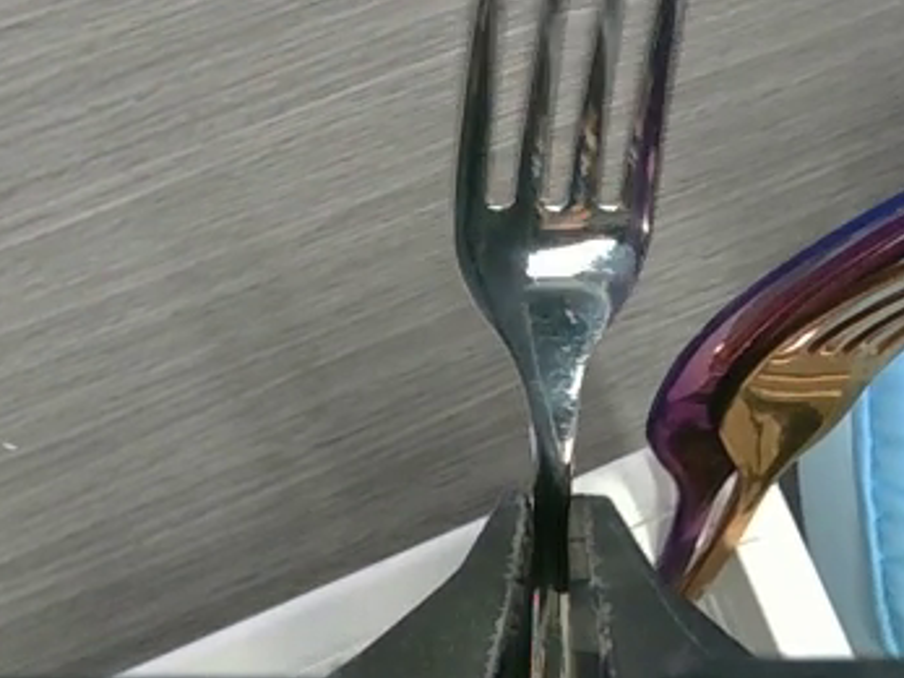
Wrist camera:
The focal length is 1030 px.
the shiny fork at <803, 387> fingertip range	40 millimetres.
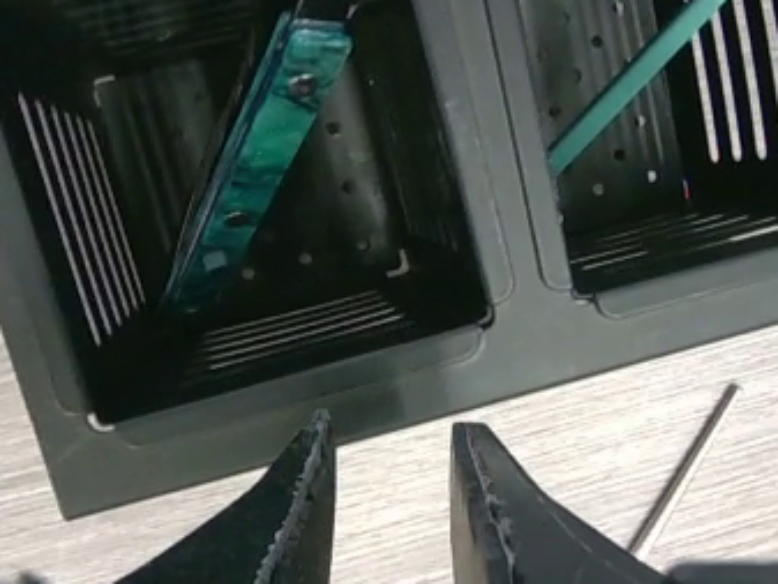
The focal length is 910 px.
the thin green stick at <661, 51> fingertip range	114 millimetres.
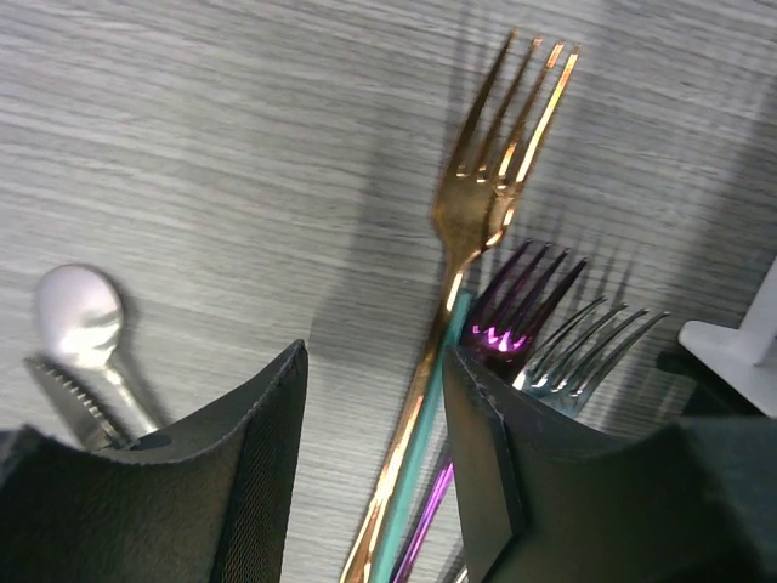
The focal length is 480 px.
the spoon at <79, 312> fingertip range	97 millimetres.
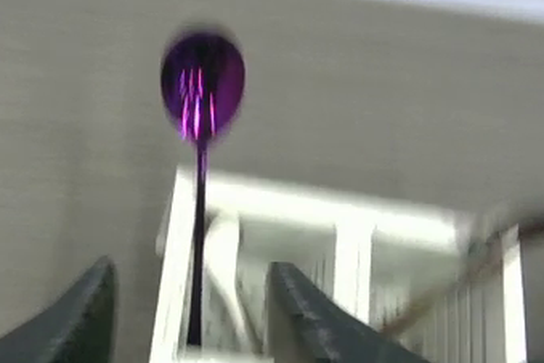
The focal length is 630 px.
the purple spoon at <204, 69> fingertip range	155 millimetres.
